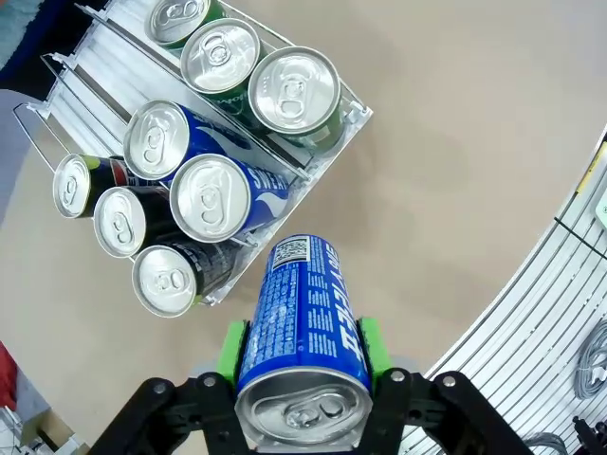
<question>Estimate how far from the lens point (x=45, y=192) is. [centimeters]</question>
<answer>37.5 cm.</answer>
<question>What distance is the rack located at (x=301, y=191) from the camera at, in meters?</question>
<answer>0.322 m.</answer>
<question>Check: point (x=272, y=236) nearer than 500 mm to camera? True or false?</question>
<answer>True.</answer>
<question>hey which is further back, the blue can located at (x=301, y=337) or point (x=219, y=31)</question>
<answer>Point (x=219, y=31).</answer>
